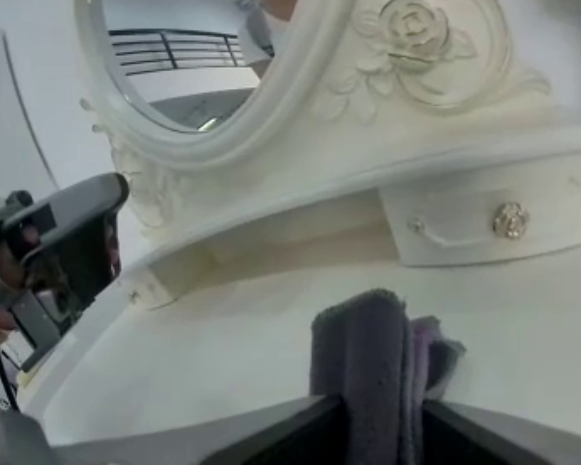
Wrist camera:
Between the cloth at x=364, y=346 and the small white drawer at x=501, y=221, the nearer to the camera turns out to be the cloth.
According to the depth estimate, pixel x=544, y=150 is 9.1 centimeters from the camera.
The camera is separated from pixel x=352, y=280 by 22.6 centimeters.
